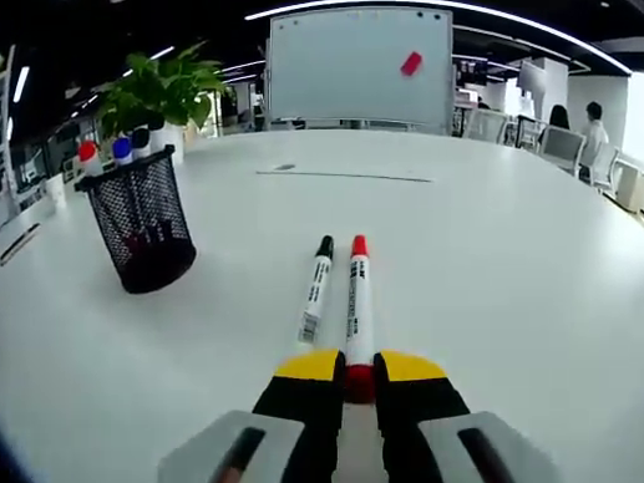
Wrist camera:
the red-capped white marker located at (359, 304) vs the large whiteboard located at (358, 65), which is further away The large whiteboard is deeper.
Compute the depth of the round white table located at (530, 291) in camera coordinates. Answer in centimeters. The round white table located at (530, 291) sits about 14.7 centimeters away.
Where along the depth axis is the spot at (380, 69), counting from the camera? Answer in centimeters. Depth: 98.4 centimeters.
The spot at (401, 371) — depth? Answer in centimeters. 8.5 centimeters or so.
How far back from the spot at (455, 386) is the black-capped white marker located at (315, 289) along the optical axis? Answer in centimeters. Approximately 5.8 centimeters.
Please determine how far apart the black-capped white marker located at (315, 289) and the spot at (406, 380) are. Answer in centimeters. The distance is about 9.0 centimeters.
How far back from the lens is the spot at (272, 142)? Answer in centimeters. 73.5 centimeters from the camera.
